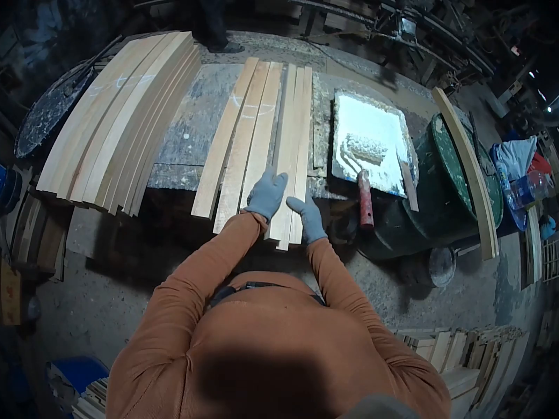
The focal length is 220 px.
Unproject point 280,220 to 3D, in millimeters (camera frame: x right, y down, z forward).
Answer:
(2, 22, 444)

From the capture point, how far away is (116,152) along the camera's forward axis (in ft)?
1.113

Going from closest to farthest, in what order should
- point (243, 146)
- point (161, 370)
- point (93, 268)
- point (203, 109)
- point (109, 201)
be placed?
point (161, 370), point (109, 201), point (243, 146), point (203, 109), point (93, 268)

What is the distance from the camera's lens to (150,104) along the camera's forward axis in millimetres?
425

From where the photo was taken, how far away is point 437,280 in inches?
40.31

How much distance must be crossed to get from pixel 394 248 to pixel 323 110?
869 mm

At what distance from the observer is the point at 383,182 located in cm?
53.6

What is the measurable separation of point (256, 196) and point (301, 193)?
0.381 ft

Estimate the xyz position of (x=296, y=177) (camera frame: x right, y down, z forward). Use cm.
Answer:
(4.0, -7.5, 50.0)

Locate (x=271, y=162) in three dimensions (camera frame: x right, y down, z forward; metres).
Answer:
(-0.021, -0.123, 0.555)

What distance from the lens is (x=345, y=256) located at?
138.0 cm

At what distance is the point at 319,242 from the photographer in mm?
442

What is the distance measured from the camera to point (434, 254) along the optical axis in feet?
3.474

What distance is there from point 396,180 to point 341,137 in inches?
7.97

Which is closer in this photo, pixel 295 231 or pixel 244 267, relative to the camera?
pixel 295 231

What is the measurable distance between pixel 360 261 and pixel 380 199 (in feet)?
3.139

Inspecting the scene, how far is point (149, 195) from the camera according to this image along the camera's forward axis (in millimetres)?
1007

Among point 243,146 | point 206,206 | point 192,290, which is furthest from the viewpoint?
point 243,146

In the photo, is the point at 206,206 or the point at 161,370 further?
the point at 206,206

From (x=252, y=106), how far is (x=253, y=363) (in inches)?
24.28

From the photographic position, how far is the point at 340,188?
22.26 inches

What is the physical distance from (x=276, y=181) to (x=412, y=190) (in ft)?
1.309
